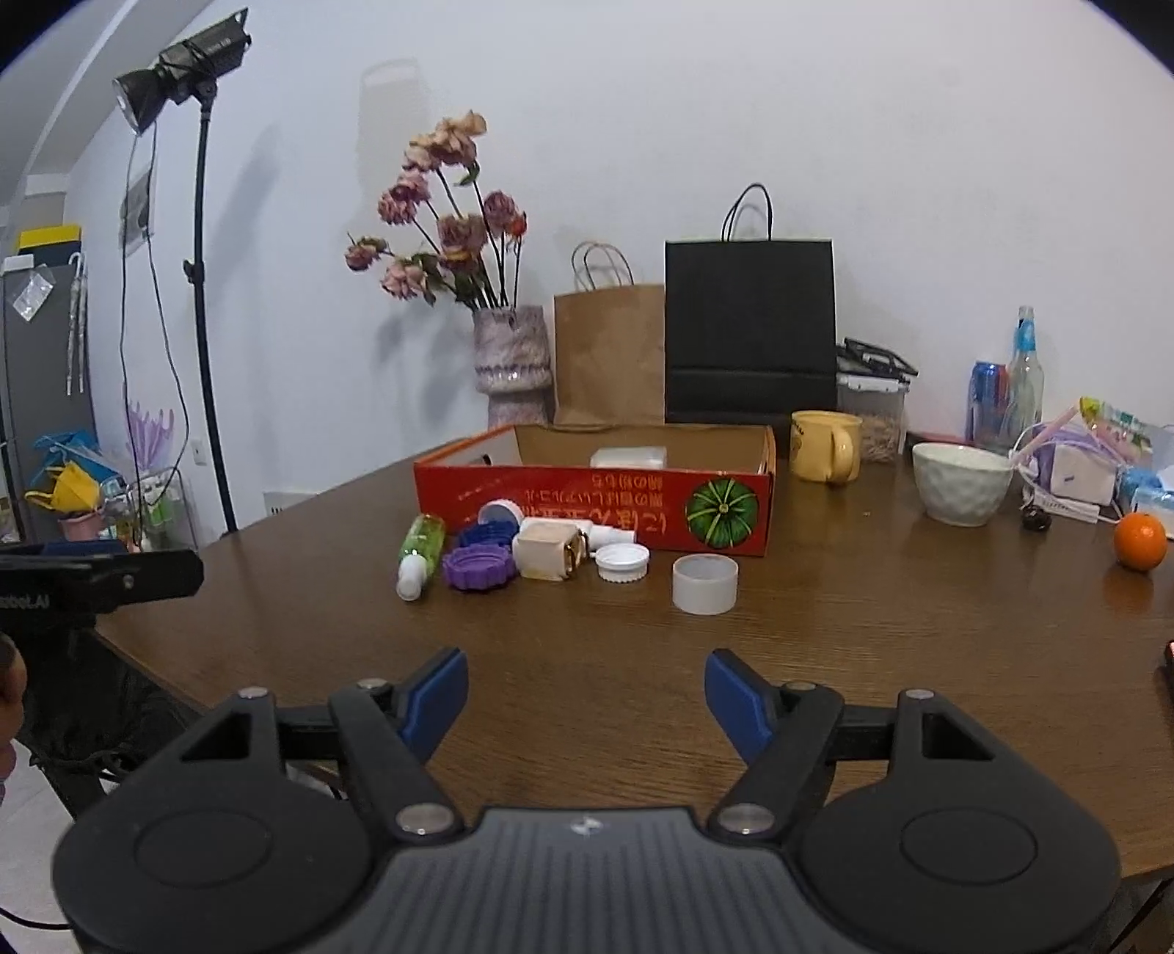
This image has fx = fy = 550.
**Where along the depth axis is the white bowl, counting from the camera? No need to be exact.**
44 cm.

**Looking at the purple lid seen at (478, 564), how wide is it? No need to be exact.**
5 cm.

